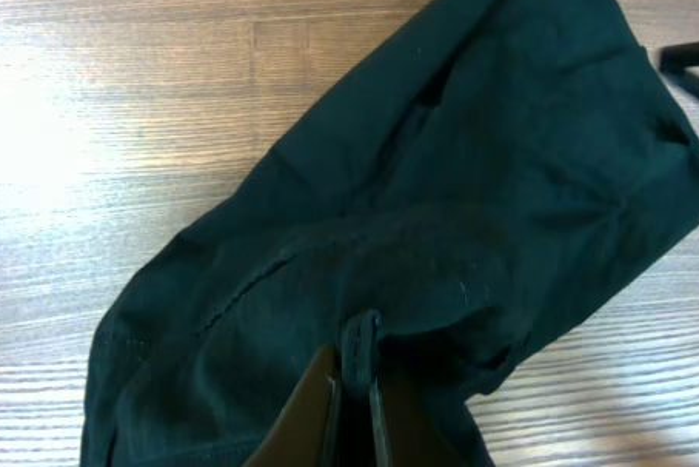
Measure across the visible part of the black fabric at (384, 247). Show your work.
Actual size ≈ 23.2 cm
Endpoints: (282, 139), (506, 375)
Apparent size = sqrt((506 - 282)^2 + (375 - 139)^2) = 325 px
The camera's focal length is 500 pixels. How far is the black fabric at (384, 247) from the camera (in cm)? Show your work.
Depth = focal length * actual size / apparent size = 500 * 23.2 / 325 = 35.7 cm
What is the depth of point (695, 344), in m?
0.40
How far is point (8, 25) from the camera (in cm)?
31.9
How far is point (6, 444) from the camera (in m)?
0.32
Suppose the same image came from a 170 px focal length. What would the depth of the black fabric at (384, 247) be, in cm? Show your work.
Depth = focal length * actual size / apparent size = 170 * 23.2 / 325 = 12.1 cm
